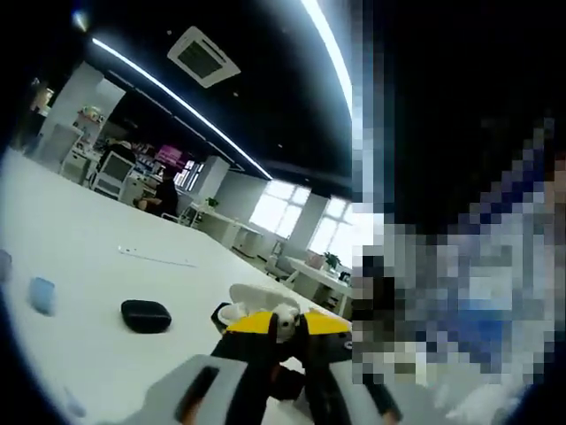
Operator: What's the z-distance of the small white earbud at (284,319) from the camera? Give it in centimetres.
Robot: 10.3
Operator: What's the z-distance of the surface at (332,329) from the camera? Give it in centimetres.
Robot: 8.2
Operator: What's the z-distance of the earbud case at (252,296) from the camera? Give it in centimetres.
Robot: 13.7
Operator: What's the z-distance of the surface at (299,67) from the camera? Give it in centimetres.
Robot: 155.7
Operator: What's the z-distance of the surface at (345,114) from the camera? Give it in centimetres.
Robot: 210.9
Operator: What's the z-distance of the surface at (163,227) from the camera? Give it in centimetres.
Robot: 80.5
